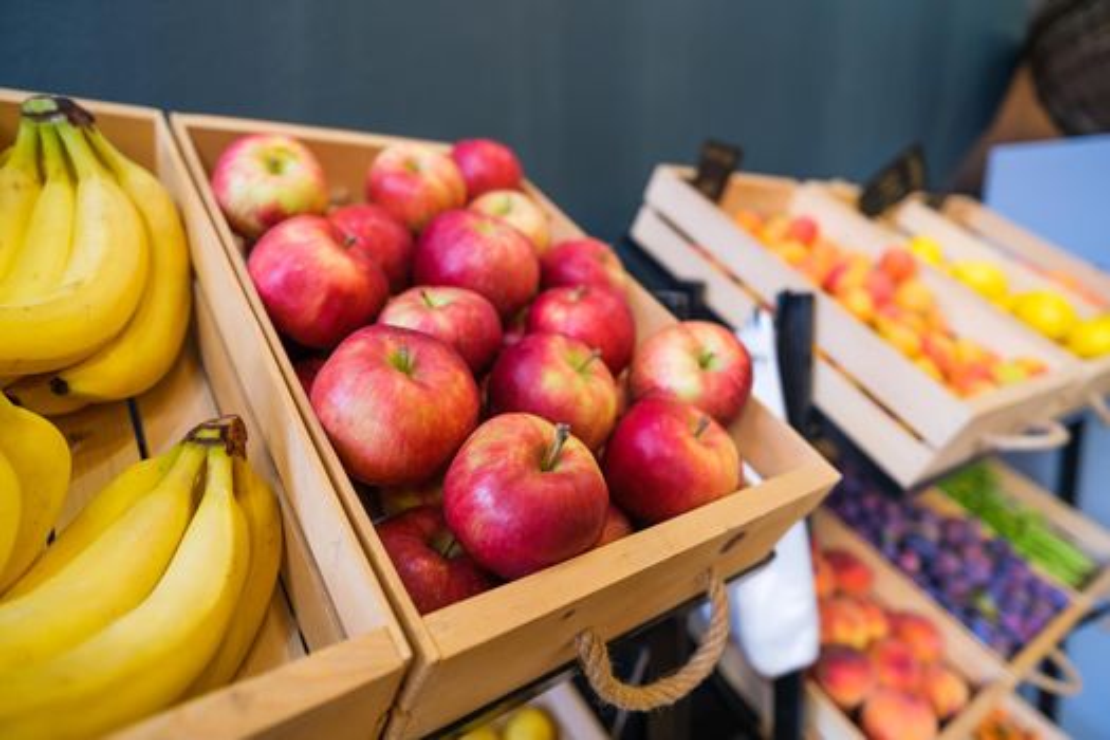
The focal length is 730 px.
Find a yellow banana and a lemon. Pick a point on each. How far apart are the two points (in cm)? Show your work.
Yellow banana: pixel (155, 303), depth ≈ 40.4 cm
Lemon: pixel (1045, 313), depth ≈ 82.7 cm
Gap in the image plane ≈ 78.1 cm
Depth gap = 82.7 - 40.4 = 42.3 cm
Straight-line distance = √(gap in the image plane² + depth gap²) = √(78.1² + 42.3²) = 88.8 cm
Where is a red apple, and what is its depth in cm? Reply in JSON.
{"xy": [394, 404], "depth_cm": 33.4}
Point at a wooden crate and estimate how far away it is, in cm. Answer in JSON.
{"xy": [848, 343], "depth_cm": 66.1}
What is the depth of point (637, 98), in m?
0.89
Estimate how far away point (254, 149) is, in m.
0.44
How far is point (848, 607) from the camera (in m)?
0.73
